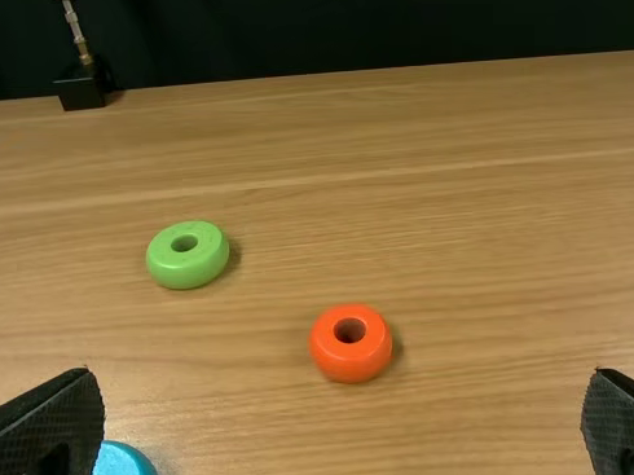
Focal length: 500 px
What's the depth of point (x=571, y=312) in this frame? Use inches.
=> 11 in.
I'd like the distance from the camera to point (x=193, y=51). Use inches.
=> 27 in.
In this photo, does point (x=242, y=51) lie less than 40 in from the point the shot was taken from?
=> Yes.
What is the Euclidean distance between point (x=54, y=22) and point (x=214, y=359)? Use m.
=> 0.58 m.
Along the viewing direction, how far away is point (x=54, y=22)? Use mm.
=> 649 mm.
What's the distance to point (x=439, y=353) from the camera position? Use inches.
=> 11 in.
